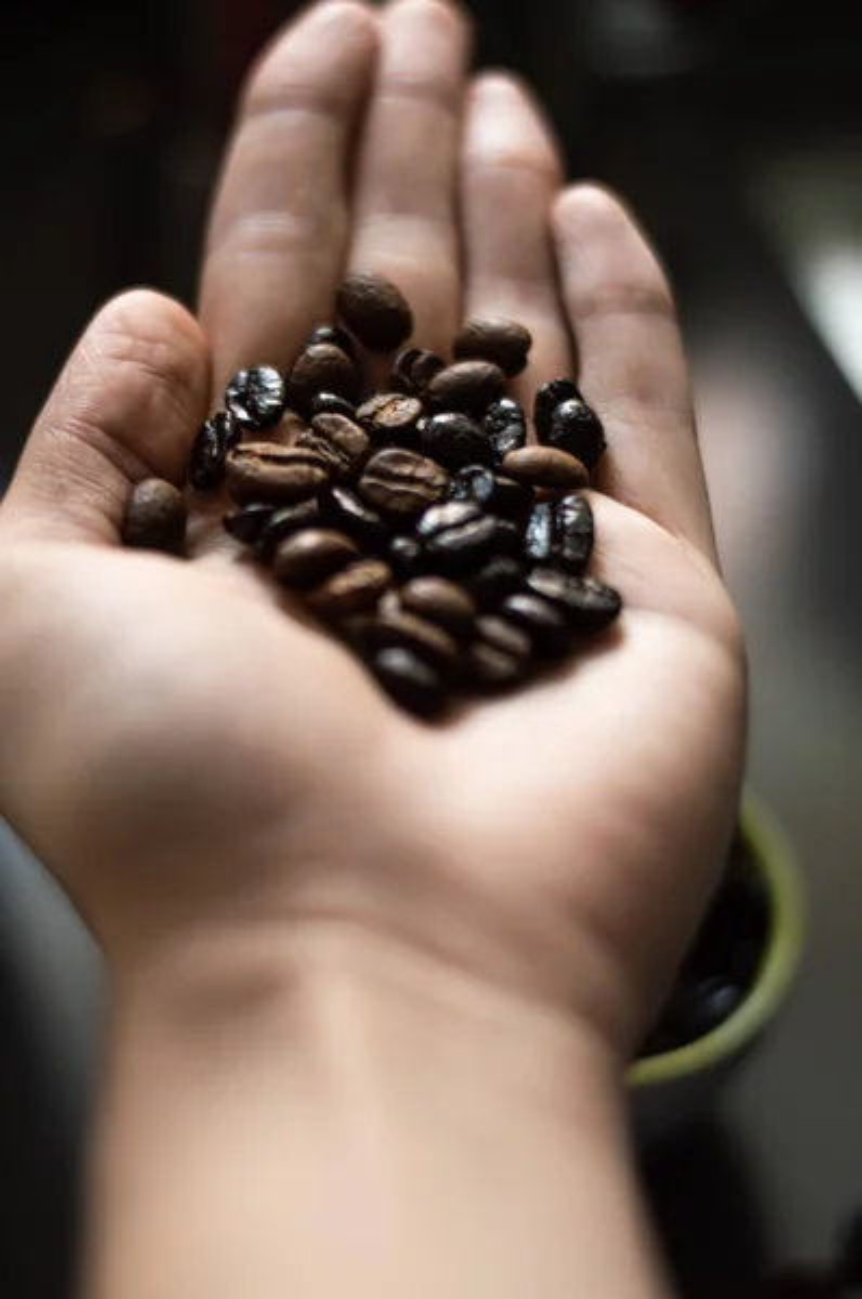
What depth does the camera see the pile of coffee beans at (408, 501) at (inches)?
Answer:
I'd estimate 10.2 inches.
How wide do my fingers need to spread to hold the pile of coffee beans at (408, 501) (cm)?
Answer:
5.1 centimetres
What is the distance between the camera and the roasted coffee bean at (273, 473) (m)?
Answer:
That's 0.257 metres.
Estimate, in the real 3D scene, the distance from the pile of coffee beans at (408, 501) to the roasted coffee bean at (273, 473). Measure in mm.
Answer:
Around 16 millimetres.
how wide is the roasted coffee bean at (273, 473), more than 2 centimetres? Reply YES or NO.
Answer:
NO.
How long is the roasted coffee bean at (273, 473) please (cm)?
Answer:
It's 1.1 centimetres long.
